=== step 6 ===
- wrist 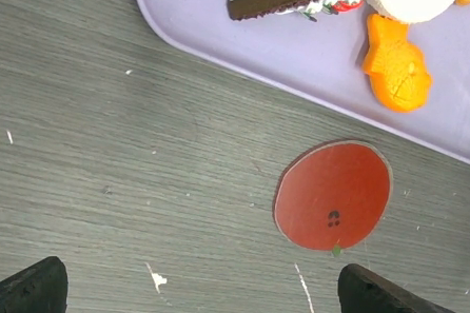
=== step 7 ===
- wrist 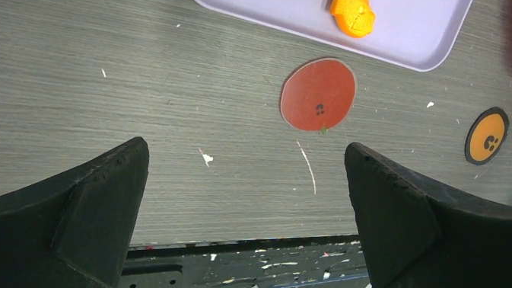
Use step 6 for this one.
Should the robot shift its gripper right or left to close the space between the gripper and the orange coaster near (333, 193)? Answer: right
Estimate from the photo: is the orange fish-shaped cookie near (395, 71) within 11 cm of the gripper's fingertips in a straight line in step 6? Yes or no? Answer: no
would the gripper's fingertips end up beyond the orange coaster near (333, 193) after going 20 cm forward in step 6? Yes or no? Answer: yes
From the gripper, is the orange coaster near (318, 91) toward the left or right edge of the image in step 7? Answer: right
